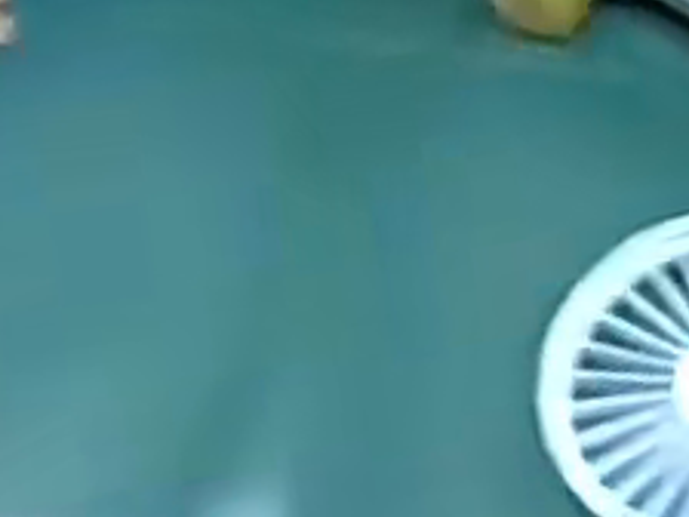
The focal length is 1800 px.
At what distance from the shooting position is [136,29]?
1.568 feet

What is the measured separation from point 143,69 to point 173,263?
2.31 inches

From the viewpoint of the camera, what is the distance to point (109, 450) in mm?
421

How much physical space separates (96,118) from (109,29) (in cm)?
2.8

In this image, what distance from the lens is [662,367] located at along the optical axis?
1.329 ft

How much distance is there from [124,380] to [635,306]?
0.395ft

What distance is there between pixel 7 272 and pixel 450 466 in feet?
0.389

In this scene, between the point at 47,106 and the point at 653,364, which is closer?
the point at 653,364

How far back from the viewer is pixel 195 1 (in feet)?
1.575

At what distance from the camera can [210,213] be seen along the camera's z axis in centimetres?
44.6

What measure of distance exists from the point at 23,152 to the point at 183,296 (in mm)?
61

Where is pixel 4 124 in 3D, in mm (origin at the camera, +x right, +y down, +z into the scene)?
(-85, -34, 468)

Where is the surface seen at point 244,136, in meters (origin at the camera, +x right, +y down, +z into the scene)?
(-0.025, -0.030, 0.455)

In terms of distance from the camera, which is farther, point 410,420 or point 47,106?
point 47,106

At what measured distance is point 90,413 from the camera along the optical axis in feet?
1.399

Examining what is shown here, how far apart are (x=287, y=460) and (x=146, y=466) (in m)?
0.032

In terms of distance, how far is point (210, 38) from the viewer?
47.3cm

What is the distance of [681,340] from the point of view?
0.407 meters

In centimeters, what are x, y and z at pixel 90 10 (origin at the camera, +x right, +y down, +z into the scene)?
(-6.6, -6.5, 48.4)

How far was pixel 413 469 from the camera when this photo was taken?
41.3cm
